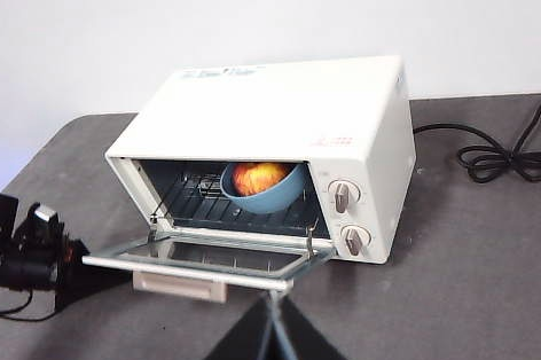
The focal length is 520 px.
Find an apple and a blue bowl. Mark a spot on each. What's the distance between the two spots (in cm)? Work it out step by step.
Apple: pixel (251, 177), depth ~ 63.0 cm
Blue bowl: pixel (280, 196), depth ~ 62.6 cm
Difference in the image plane ~ 4.2 cm
Depth difference = 63.0 - 62.6 = 0.4 cm
Total distance = sqrt(difference in the image plane**2 + depth difference**2) = sqrt(4.2**2 + 0.4**2) = 4.2 cm
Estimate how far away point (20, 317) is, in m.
0.80
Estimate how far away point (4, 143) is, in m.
1.36
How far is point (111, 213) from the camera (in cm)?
93.1
